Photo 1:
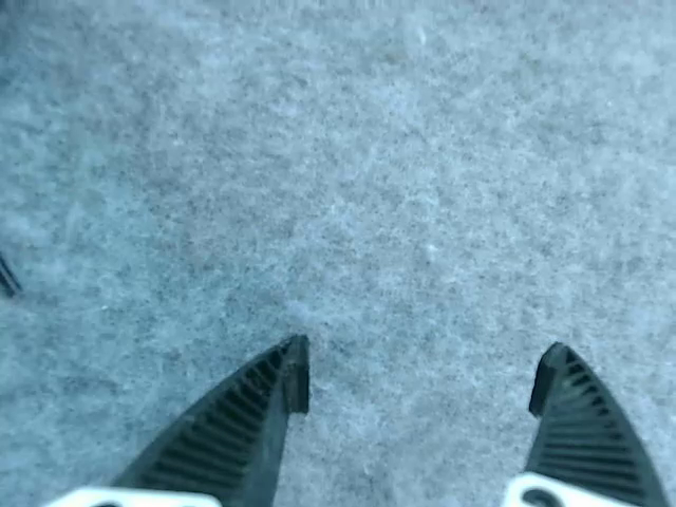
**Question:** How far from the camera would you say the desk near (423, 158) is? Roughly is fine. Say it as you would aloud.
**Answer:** Six inches.

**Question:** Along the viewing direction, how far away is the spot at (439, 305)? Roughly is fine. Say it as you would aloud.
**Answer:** Six inches.

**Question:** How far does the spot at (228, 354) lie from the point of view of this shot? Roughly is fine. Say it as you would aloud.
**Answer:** Five inches.

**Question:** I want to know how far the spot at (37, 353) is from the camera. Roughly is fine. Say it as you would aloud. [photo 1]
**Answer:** Five inches.

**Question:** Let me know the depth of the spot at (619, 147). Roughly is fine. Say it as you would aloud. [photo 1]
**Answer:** Six inches.

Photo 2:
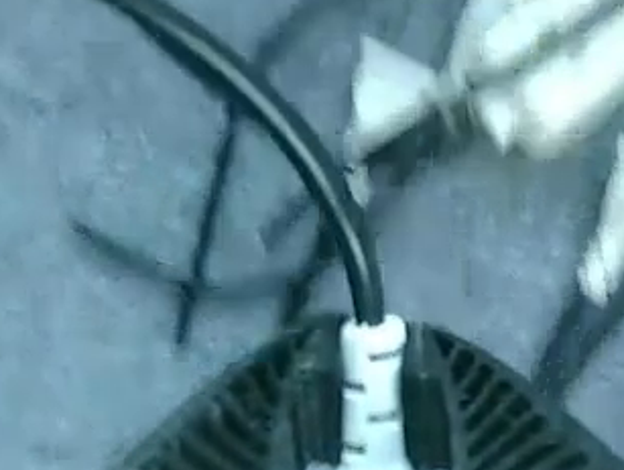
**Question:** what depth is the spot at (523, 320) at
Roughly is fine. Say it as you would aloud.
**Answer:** Ten inches.

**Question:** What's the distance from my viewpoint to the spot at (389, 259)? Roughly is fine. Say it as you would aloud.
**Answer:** Ten inches.

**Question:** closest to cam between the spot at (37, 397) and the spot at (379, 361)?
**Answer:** The spot at (379, 361).

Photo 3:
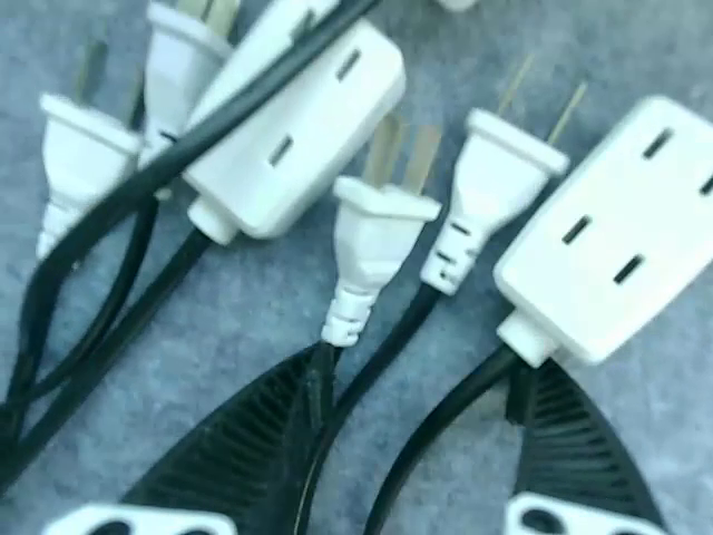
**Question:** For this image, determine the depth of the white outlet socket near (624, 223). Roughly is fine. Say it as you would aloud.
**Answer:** Four inches.

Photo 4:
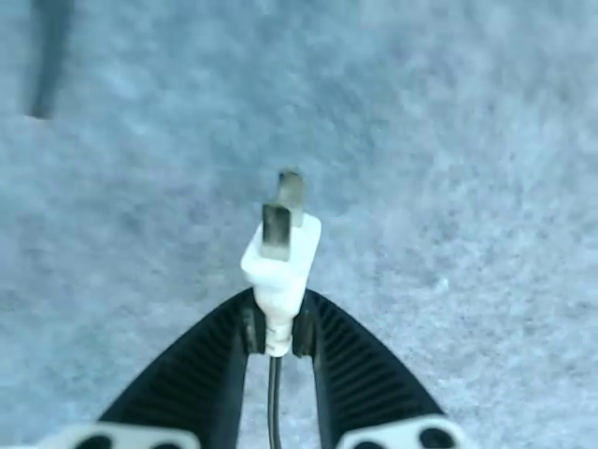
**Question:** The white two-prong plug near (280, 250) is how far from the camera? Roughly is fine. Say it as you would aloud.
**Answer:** Four inches.

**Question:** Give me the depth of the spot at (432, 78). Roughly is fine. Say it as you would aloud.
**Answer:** Four inches.

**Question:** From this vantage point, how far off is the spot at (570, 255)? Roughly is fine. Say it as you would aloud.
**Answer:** Five inches.

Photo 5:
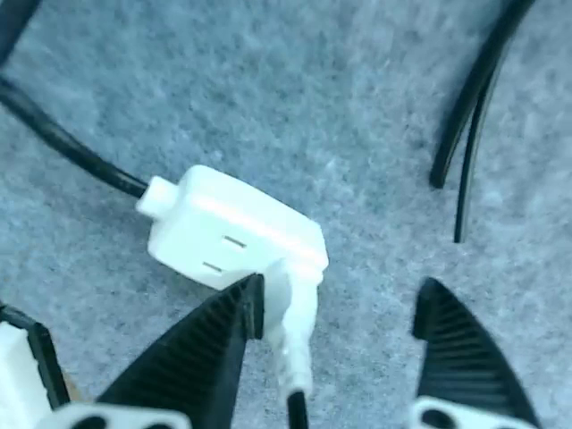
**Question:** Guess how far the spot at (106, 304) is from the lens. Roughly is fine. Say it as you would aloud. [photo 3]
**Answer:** Five inches.

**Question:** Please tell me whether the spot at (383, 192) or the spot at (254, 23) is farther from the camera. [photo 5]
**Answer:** The spot at (383, 192).

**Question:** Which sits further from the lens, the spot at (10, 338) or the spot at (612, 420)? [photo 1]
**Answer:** The spot at (10, 338).

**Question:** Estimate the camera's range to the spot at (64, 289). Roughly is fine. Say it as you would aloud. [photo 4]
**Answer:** Six inches.

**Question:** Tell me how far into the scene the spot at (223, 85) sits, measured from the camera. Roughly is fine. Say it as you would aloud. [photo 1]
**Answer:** Six inches.

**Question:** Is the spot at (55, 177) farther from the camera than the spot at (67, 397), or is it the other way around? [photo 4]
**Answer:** The spot at (67, 397).

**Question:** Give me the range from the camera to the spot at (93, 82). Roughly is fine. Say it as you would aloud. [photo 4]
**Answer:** Four inches.

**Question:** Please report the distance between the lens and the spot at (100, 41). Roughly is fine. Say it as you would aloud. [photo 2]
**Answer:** Eleven inches.

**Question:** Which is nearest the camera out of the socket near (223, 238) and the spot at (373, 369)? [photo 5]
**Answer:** The socket near (223, 238).

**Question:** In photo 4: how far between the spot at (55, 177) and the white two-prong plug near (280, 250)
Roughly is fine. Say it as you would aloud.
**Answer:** Three inches.

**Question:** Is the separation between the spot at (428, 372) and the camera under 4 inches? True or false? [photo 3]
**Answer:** False.

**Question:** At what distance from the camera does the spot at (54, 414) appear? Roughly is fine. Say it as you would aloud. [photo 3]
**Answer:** Five inches.

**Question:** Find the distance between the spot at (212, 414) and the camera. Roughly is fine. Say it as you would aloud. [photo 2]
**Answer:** Four inches.

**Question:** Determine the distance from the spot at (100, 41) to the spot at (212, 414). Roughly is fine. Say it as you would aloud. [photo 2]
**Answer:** Eight inches.

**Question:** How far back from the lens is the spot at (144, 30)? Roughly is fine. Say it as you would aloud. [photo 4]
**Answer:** Four inches.

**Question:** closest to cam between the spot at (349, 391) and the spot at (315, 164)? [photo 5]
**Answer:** The spot at (315, 164).

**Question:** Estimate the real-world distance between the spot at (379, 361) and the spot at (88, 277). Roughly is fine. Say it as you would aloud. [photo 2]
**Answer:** Seven inches.

